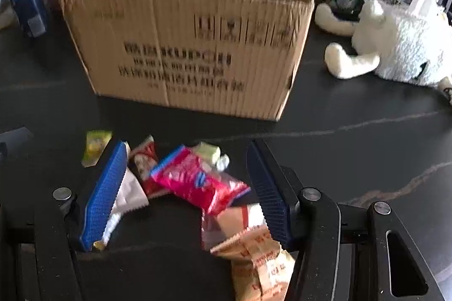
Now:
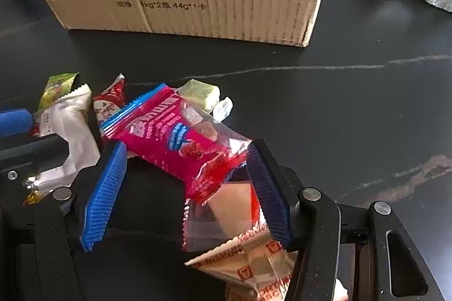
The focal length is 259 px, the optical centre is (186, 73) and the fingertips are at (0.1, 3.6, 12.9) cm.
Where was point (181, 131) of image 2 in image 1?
[202, 176]
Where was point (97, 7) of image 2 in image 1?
[130, 84]
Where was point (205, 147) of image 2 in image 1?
[216, 185]
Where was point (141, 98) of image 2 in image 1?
[171, 155]
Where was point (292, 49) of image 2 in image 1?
[268, 122]
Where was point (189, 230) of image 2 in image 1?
[205, 237]
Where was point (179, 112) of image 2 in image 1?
[198, 165]
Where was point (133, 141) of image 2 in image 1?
[170, 183]
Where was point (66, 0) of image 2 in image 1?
[104, 74]
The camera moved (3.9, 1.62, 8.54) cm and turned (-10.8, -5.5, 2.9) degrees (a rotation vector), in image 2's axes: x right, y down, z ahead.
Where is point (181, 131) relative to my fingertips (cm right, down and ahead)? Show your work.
Match in image 1: (202, 176)
Lens distortion: small
Corrected for the turn = (202, 176) rotated by (10.8, 5.5, -2.9) degrees = (229, 122)
Parallax in x = 229 − 181 = 48 px
Pixels from centre = 229 − 186 = 43 px
Depth = (focal length × move right − pixels from centre × move ahead) ÷ parallax = (259 × 3.9 − 43 × 8.54) ÷ 48 = (1010.1 − 367.22) ÷ 48 = 642.88 ÷ 48 = 13.4 cm
Right of the camera = (x − centre x) × depth ÷ focal length = (181 − 186) × 13.4 ÷ 259 = -0.3 cm
Down from the camera = (y − centre y) × depth ÷ focal length = (131 − 73) × 13.4 ÷ 259 = 3.0 cm
Offset = (right, down, depth) − fingertips = (-0.3, 3.0, 13.4) − (0.1, 3.6, 12.9) = (-0.4, -0.6, 0.5) cm
Would closing now pinch that exact spot? maybe
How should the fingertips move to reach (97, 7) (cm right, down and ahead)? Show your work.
Match in image 1: (130, 84)
Lens distortion: too large to triangulate
Depth ≈ 20.4 cm
Right of the camera ≈ -7.5 cm
Down from the camera ≈ -5.6 cm
Offset = (right, down, depth) − fingertips = (-7.5, -5.6, 20.4) − (0.1, 3.6, 12.9) = (-7.6, -9.2, 7.5) cm
Would closing now pinch that exact spot? no
